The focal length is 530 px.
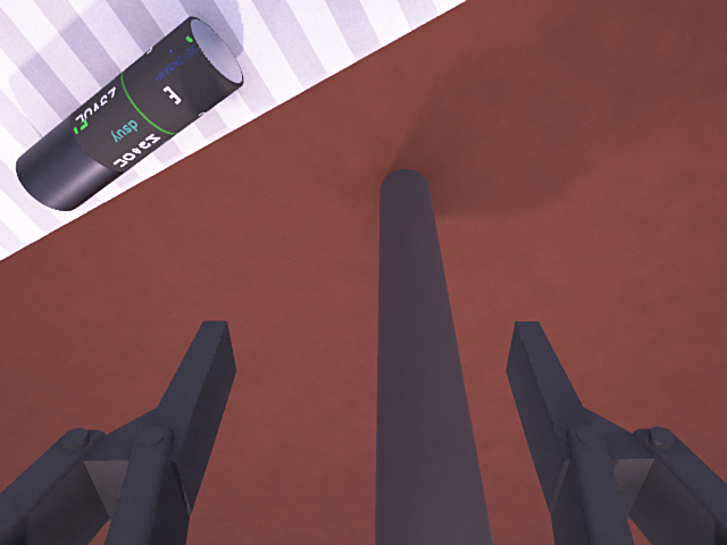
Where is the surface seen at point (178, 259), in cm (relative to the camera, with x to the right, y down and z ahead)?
(-35.9, -2.6, 104.2)

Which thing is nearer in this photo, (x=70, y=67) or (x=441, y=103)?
(x=70, y=67)

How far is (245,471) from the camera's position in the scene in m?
1.39

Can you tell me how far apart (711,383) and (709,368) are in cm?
5.0

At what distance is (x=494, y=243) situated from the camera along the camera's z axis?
39.33 inches

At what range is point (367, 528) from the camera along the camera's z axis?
152.1cm

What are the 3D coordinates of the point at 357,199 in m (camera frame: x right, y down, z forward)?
(-0.011, -0.134, 0.959)

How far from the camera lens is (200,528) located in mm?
1540

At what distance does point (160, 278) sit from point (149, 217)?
13.7cm

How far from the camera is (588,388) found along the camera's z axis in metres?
1.20

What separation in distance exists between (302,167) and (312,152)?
33 mm

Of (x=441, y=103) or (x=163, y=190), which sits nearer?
(x=441, y=103)

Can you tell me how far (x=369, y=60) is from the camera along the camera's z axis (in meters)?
0.83

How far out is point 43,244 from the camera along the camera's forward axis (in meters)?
1.03

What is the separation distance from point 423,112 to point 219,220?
1.383 ft

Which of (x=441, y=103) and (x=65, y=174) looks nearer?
(x=65, y=174)

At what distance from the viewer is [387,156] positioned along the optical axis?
913 mm
